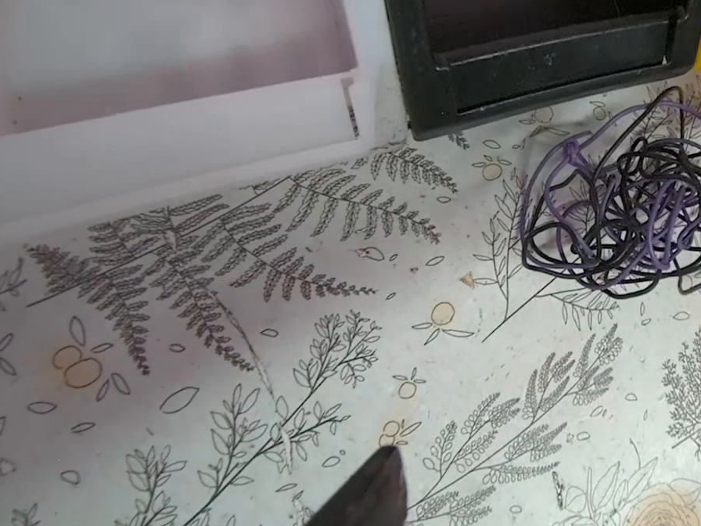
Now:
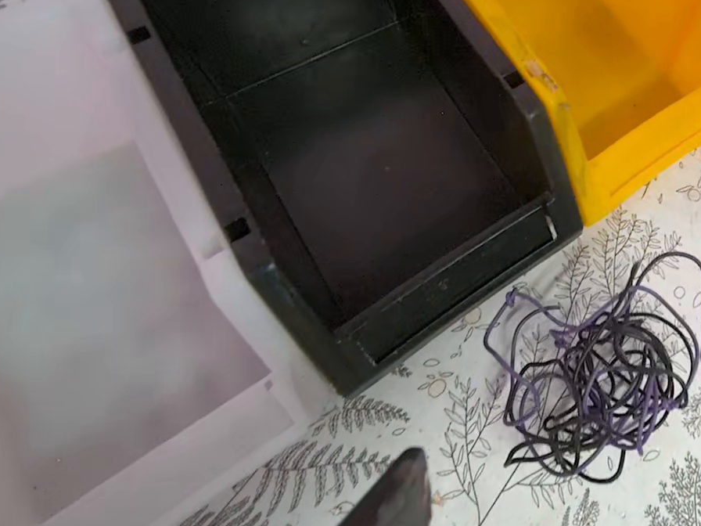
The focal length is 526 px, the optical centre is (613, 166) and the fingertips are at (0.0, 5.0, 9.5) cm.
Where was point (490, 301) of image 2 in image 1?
[572, 104]
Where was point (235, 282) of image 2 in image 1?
out of view
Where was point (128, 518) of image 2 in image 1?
[131, 170]
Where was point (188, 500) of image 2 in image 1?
[206, 177]
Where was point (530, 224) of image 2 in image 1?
[649, 36]
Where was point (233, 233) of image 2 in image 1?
out of view
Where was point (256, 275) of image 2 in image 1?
out of view
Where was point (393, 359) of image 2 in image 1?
[470, 118]
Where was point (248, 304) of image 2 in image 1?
out of view
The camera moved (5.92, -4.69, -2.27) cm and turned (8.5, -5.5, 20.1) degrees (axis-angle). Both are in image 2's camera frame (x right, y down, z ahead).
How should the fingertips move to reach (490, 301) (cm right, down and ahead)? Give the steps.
Same point in image 1: (572, 104)
Lens distortion: small
With the camera's turn undone = (572, 104) rotated by (-8.5, 5.5, -20.1) degrees = (617, 190)
Shift in x = 617 - 490 = 127 px
Pixels from centre = 617 - 613 = 4 px
Depth = (focal length * move right - pixels from centre * move ahead) / shift = (526 * 5.92 - 4 * (-2.27)) / 127 = (3113.92 - (-9.08)) / 127 = 3123 / 127 = 24.6 cm
Right of the camera ≈ -5.7 cm
Down from the camera ≈ 5.9 cm
Offset = (right, down, depth) - fingertips = (-5.7, 5.9, 24.6) - (0.0, 5.0, 9.5) = (-5.7, 0.9, 15.1) cm
If I closed now, would that point be between the fingertips? no
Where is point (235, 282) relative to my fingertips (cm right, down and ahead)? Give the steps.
Same point in image 1: out of view, so can't triangulate
Depth by eye ≈ 17.2 cm
Right of the camera ≈ -12.4 cm
Down from the camera ≈ 3.5 cm
Offset = (right, down, depth) - fingertips = (-12.4, 3.5, 17.2) - (0.0, 5.0, 9.5) = (-12.4, -1.5, 7.7) cm
If I closed now, would that point be between the fingertips? no
